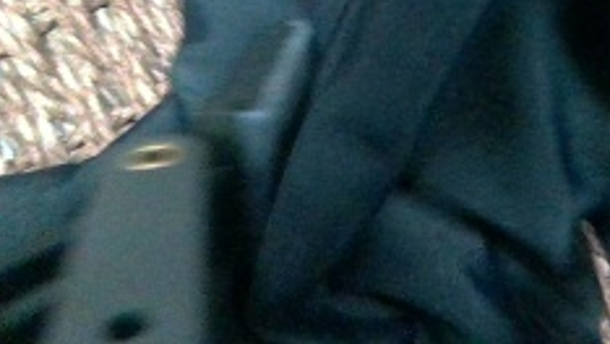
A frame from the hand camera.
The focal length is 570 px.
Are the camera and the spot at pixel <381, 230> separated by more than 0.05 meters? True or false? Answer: true
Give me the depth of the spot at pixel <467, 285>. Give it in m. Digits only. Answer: 0.097
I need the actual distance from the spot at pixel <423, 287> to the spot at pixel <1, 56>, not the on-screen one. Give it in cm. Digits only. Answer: 8.9
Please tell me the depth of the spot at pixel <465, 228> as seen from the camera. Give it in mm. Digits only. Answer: 97
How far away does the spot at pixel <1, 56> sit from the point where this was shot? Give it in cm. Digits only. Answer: 11.3
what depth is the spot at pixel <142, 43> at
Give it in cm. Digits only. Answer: 10.9
